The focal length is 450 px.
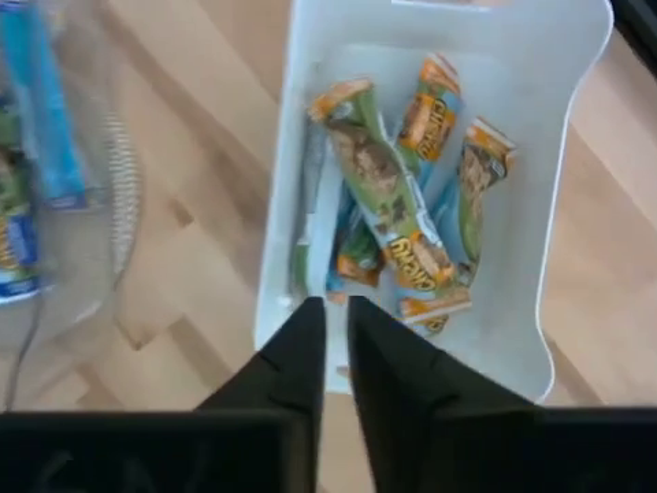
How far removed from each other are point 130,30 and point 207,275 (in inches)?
6.61

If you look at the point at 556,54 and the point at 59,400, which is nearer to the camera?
the point at 556,54

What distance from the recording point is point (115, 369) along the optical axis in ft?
0.962

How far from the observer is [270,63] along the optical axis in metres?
0.280

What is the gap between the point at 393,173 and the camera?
0.775 feet

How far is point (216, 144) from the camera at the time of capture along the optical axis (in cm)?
28.2

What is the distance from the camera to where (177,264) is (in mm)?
286

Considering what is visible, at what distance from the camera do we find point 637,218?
27.9 centimetres

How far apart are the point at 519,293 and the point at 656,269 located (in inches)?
4.03

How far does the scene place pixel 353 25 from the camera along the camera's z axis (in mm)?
244

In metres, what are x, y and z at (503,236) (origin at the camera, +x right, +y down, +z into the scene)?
(0.103, -0.006, 0.271)

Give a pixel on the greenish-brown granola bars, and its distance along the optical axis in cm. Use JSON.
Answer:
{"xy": [393, 206], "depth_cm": 23.6}

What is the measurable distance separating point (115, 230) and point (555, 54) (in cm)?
26.8

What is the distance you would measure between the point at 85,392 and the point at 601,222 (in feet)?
1.153

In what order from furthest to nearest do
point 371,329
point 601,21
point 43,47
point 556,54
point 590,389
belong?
point 590,389 > point 43,47 > point 556,54 > point 601,21 > point 371,329

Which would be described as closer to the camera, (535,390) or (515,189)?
(535,390)

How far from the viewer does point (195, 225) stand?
11.20 inches

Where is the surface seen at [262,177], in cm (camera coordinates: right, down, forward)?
(-4.2, -4.4, 28.1)
